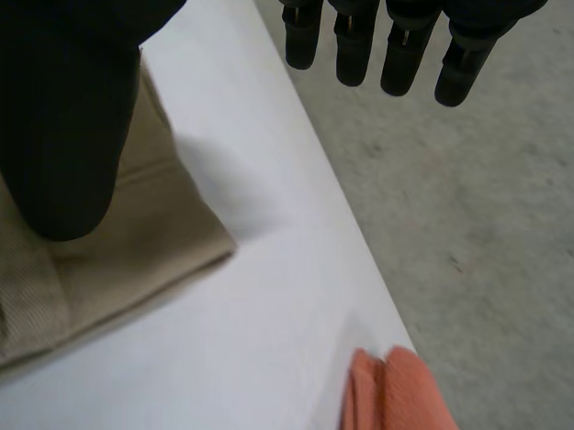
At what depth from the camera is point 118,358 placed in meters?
0.133

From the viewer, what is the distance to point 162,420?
0.453 feet

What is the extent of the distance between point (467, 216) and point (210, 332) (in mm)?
459

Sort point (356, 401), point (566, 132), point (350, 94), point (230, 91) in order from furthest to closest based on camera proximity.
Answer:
point (350, 94) > point (566, 132) > point (230, 91) > point (356, 401)

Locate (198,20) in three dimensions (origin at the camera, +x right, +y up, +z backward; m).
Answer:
(-0.083, 0.184, -0.338)

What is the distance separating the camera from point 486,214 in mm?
514

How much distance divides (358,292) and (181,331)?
293 millimetres

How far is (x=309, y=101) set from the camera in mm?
594

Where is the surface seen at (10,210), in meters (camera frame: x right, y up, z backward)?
(-0.093, 0.002, -0.120)

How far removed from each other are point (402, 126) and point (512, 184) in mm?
171

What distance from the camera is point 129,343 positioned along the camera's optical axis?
140mm

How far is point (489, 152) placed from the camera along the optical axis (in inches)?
19.89

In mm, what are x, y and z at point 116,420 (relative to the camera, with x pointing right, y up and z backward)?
(-59, -71, -123)

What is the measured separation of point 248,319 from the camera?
0.696 feet

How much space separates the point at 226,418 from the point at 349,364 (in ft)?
0.554

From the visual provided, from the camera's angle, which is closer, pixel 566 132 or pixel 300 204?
pixel 300 204

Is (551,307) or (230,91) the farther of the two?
(551,307)

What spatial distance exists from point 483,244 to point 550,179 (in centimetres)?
12.1

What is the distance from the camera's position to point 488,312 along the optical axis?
20.69 inches

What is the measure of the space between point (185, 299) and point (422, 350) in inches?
19.69

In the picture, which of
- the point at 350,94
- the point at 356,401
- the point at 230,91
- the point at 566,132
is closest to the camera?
the point at 356,401

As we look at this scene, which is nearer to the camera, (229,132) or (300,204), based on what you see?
(229,132)

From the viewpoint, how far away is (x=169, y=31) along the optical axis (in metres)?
0.277
